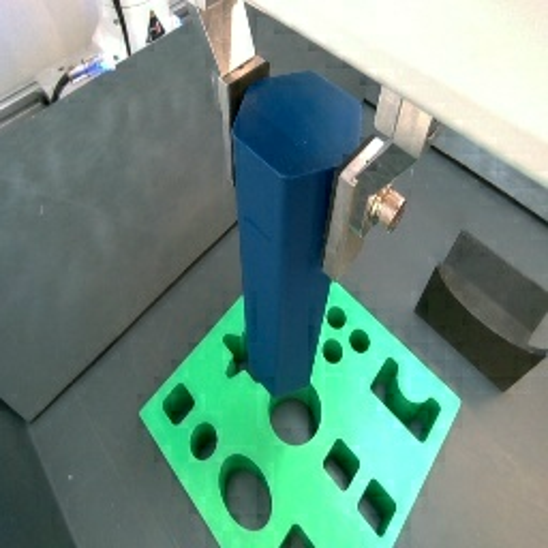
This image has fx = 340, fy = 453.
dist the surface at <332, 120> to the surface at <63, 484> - 39 cm.
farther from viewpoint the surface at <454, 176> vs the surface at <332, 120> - The surface at <454, 176>.
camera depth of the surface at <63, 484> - 35 cm.
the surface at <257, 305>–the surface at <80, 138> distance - 26 cm.
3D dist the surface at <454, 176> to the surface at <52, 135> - 55 cm.
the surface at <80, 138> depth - 33 cm.
